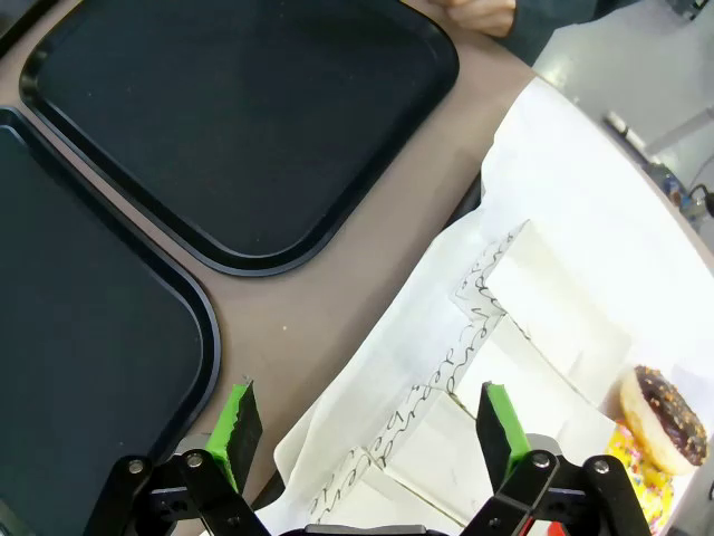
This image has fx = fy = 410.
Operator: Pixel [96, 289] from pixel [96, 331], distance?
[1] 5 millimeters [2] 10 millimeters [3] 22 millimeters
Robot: 3
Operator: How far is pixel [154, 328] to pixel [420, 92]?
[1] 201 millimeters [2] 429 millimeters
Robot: 1
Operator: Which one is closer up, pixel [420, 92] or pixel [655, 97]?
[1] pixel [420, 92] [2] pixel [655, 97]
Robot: 1
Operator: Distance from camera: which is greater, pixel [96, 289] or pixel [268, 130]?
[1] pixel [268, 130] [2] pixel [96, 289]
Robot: 1
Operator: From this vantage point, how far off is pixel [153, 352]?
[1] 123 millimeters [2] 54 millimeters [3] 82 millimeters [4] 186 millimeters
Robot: 4
